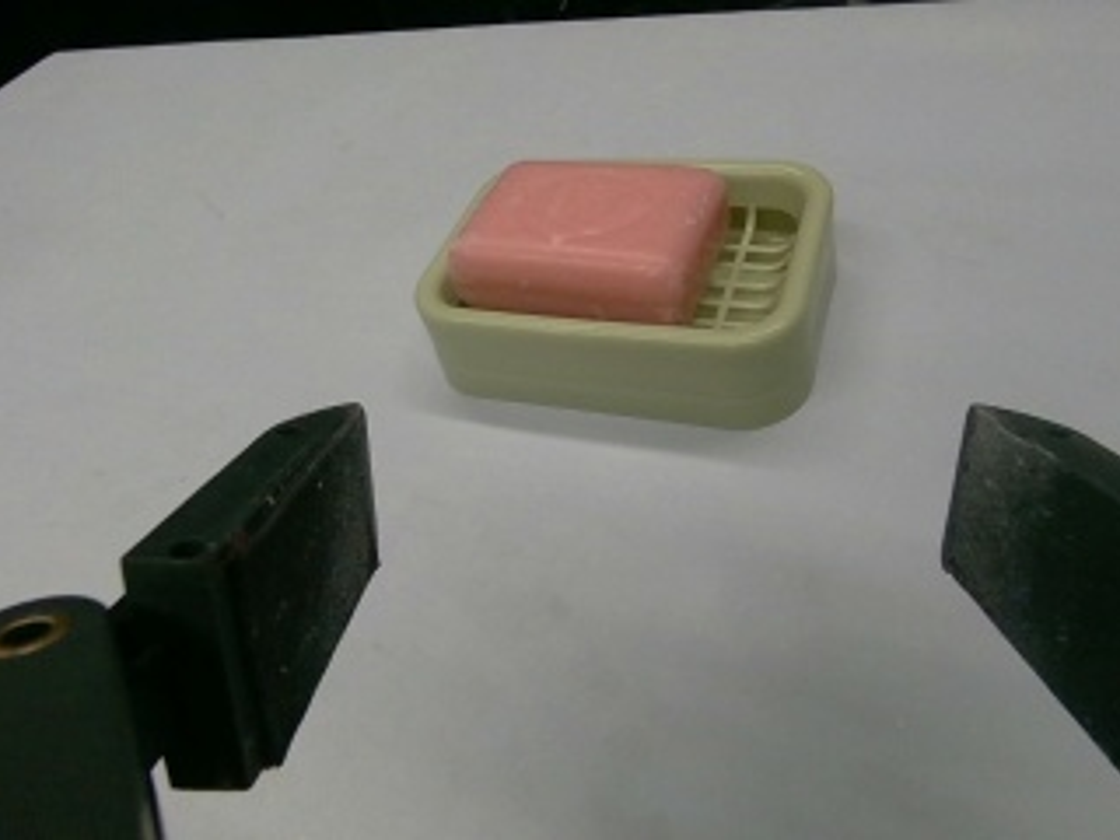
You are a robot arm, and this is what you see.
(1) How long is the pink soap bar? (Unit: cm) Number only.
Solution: 7.8
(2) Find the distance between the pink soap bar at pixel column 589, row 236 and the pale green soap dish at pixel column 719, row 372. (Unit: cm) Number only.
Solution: 5.5
